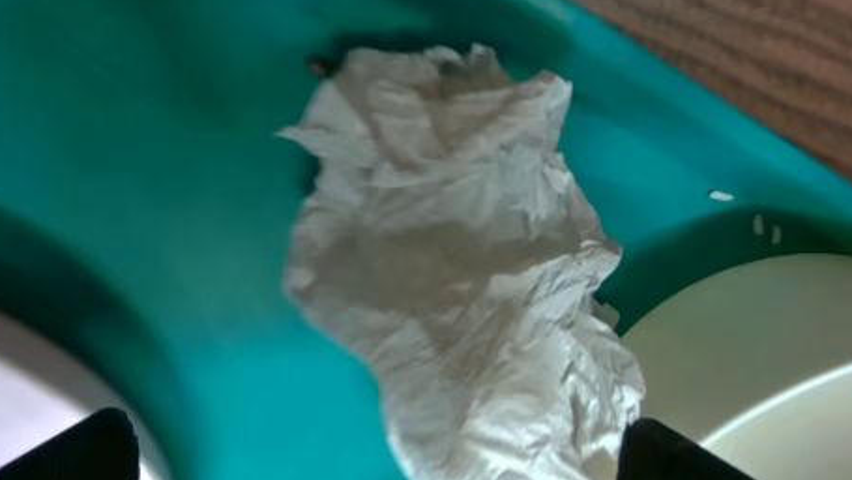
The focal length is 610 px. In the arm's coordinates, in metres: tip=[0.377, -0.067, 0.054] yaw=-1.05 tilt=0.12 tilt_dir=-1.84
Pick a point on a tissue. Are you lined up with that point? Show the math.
Tissue: pixel (455, 255)
Spot straight below the gripper: (364, 338)
Gap right in the picture: about 0.017 m
Gap up in the picture: about 0.017 m
Picture right, in the arm's axes = (cos(yaw), sin(yaw)) = (cos(-1.05), sin(-1.05)) = (0.498, -0.867)
Picture up, in the arm's axes = (-sin(yaw), cos(yaw)) = (0.867, 0.498)
Move = gap right * picture right + gap up * picture up = 0.017 * (0.498, -0.867) + 0.017 * (0.867, 0.498) = (0.023, -0.006) m
New position = tip + move = (0.377, -0.067) + (0.023, -0.006) = (0.400, -0.073) m
Distance to move = sqrt(0.023^2 + (-0.006)^2) = 0.024 m
Lined up (within 0.02 m)? 0.024 >= 0.02, so no
